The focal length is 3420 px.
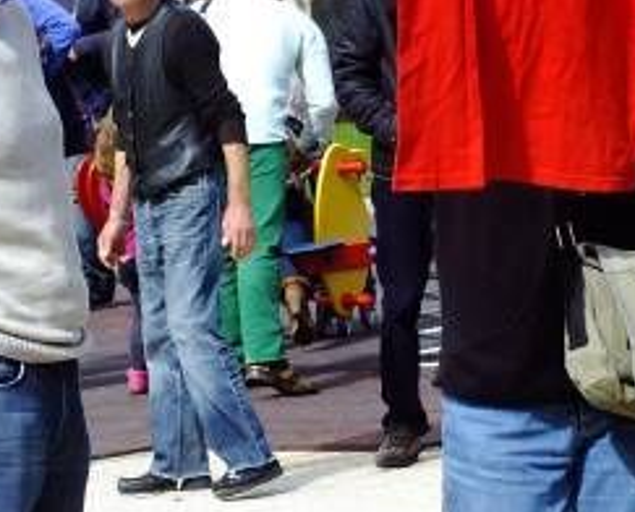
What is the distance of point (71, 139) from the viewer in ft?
52.5

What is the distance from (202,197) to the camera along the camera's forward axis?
465 inches

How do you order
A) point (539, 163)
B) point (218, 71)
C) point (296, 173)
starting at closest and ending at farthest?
point (539, 163)
point (218, 71)
point (296, 173)

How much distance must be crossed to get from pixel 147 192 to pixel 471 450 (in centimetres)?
610

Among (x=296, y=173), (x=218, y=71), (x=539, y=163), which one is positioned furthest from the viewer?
(x=296, y=173)

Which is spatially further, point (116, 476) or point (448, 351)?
point (116, 476)

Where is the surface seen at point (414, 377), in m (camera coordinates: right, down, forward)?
(0.35, 0.44, 12.36)

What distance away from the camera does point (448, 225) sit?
5.90 meters

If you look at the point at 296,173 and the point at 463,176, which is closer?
the point at 463,176

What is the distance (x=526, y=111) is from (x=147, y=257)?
20.7 feet

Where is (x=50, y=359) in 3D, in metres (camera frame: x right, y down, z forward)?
(-0.46, 0.18, 5.96)

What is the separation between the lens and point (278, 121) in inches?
577

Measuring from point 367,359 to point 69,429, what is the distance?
1007 cm

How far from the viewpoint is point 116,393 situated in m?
15.2

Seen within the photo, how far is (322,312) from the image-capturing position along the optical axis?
55.8 ft

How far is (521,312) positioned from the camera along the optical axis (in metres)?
5.78

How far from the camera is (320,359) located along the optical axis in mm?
16248

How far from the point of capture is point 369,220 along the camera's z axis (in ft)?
56.7

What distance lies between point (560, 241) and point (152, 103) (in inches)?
239

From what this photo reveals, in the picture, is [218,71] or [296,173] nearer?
[218,71]

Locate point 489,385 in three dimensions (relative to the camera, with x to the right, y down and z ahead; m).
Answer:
(0.29, 0.22, 5.81)

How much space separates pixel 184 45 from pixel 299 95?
3763 millimetres

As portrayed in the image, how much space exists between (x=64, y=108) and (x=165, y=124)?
4.16 meters
